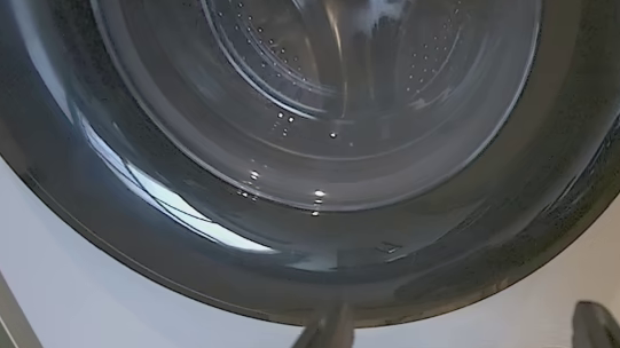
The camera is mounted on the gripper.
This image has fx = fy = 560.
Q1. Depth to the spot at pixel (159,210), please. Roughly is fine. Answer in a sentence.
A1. Its depth is about 47cm.

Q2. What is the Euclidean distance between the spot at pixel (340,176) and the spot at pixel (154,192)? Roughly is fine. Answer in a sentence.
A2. It's about 14cm.

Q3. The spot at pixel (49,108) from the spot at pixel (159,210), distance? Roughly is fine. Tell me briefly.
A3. About 10cm.

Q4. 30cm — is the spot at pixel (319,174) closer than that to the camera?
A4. nope

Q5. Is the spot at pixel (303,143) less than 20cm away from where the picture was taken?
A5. nope

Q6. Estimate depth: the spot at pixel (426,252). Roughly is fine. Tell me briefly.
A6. Looks like 44cm.

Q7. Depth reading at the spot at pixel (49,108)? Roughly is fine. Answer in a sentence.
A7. The spot at pixel (49,108) sits about 44cm away.

